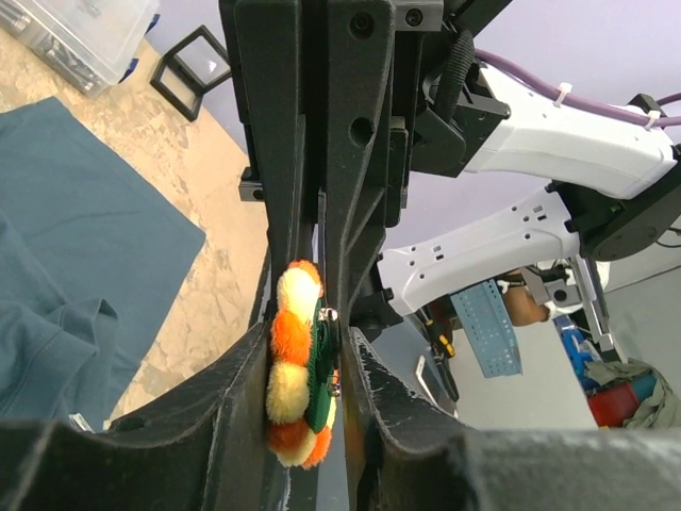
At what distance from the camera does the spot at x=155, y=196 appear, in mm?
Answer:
477 mm.
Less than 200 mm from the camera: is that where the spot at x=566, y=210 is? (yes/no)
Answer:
No.
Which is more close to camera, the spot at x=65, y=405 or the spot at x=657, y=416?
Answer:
The spot at x=65, y=405.
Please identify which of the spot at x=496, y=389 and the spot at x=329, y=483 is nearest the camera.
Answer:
The spot at x=329, y=483.
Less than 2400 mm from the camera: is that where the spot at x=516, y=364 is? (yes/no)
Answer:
Yes.
